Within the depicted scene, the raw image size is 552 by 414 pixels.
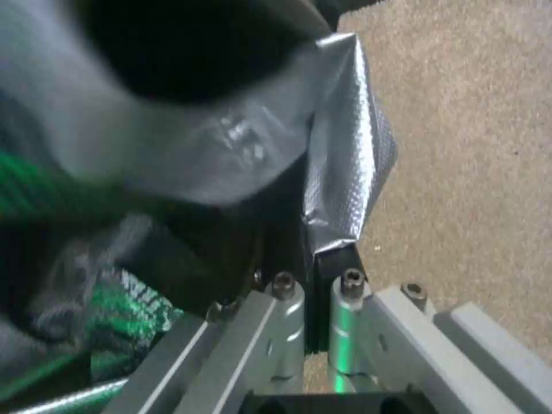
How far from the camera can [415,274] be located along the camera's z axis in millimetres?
302

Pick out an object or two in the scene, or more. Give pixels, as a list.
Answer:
- bag (345, 172)
